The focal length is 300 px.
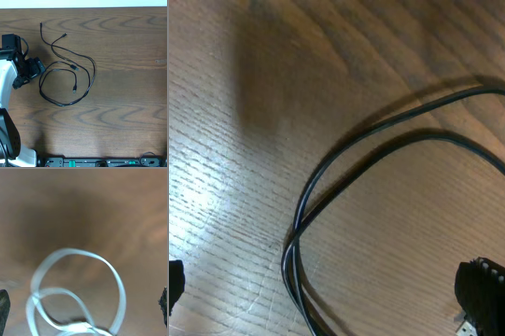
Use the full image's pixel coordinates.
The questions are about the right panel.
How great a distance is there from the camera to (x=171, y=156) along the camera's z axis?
0.160 meters

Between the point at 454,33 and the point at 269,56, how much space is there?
103mm

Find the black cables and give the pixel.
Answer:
(396, 146)

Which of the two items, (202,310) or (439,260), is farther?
(439,260)

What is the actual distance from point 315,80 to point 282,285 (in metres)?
0.132

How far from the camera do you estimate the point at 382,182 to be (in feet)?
0.620

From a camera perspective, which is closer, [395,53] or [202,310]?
[395,53]

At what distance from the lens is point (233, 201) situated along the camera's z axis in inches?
6.88

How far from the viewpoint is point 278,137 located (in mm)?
169

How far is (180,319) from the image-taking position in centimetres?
19.1

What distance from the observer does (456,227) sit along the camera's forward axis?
210 millimetres

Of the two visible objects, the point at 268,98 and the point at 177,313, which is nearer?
the point at 268,98

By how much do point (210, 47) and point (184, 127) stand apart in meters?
0.044

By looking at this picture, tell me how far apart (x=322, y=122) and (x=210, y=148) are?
0.209 feet

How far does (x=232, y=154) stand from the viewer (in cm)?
16.7

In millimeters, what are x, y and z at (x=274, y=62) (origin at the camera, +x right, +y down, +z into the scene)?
(-33, -55, 157)

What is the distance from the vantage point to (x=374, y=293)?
213mm

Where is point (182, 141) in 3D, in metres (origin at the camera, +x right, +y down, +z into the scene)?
(-0.084, -0.014, 0.159)
